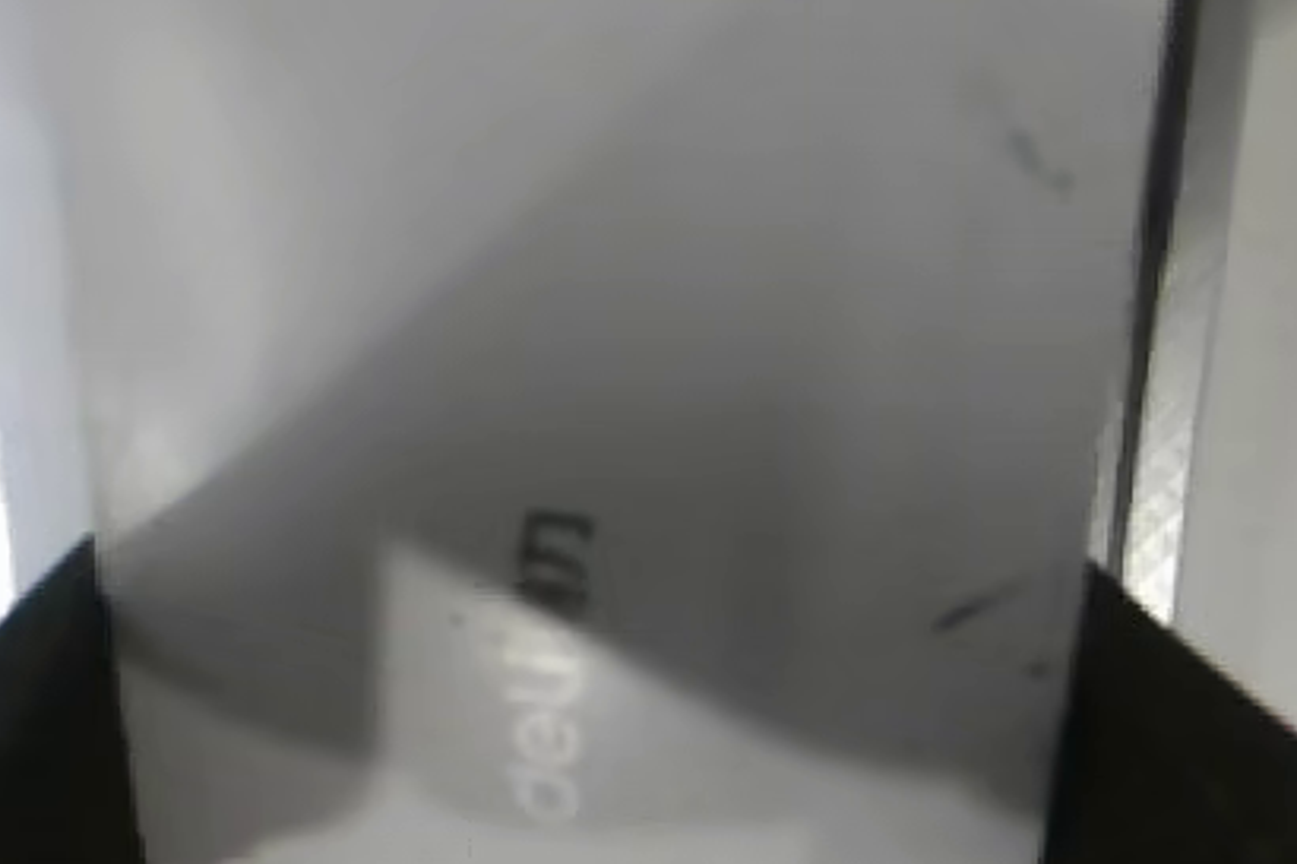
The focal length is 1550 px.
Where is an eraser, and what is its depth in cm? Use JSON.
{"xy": [608, 226], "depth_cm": 8.4}
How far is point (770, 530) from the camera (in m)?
0.09
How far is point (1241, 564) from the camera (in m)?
0.17
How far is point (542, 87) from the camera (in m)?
0.08
